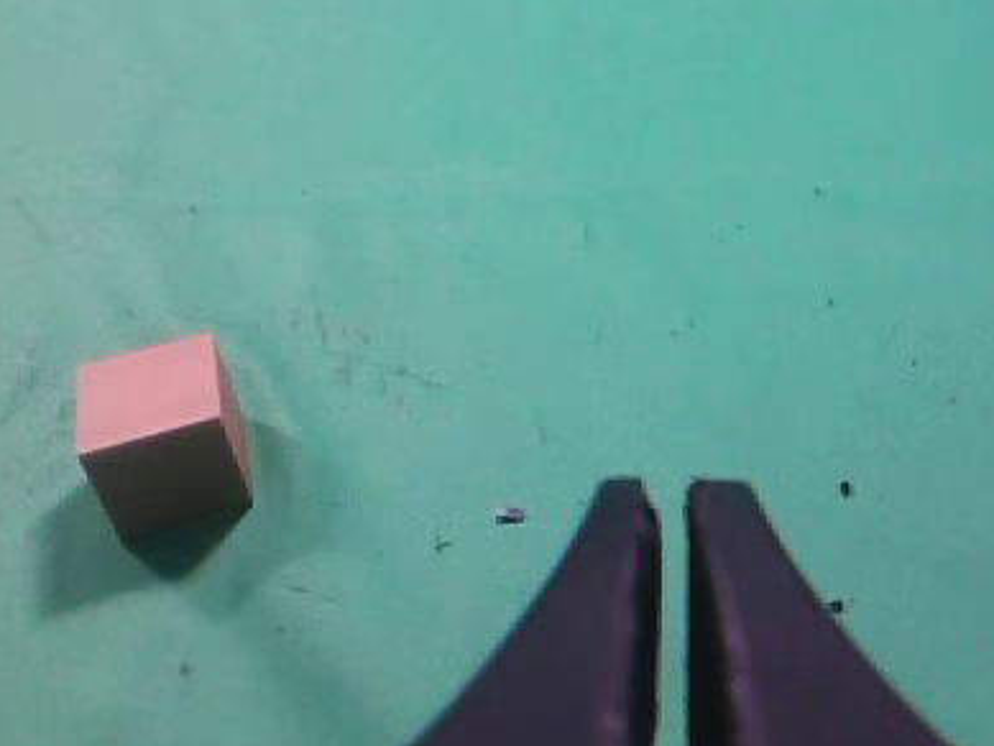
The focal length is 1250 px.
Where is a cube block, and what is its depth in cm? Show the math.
Position in the image: (162, 417)
Opposite edges: (137, 351), (184, 520)
Apparent size = √((184 − 137)² + (520 − 351)²) = 175 px
Real size ≈ 4.0 cm
Distance = focal length × real size ÷ apparent size = 1250 × 4.0 ÷ 175 = 28.6 cm
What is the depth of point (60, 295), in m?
0.356
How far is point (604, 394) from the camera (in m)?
0.312
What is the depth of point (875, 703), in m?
0.079
